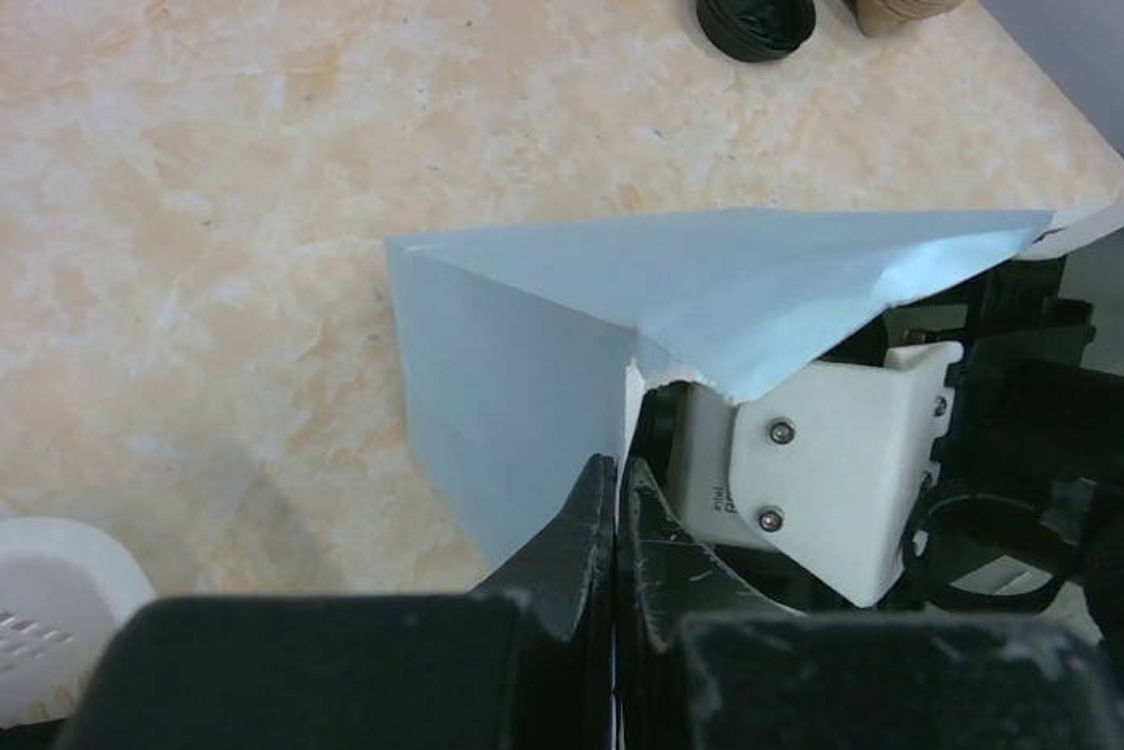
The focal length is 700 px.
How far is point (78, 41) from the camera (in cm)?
38.7
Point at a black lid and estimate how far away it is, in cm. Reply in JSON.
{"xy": [755, 31], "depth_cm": 51.3}
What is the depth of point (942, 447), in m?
0.173
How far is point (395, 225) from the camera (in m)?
0.409
